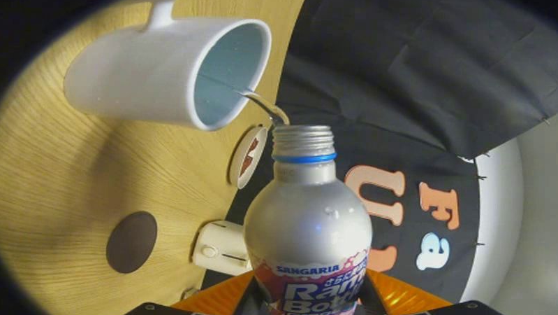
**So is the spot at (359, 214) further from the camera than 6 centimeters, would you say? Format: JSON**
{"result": true}

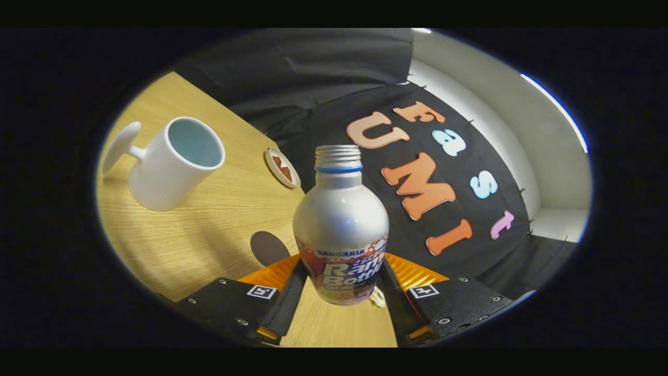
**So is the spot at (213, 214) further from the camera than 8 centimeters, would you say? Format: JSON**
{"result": true}

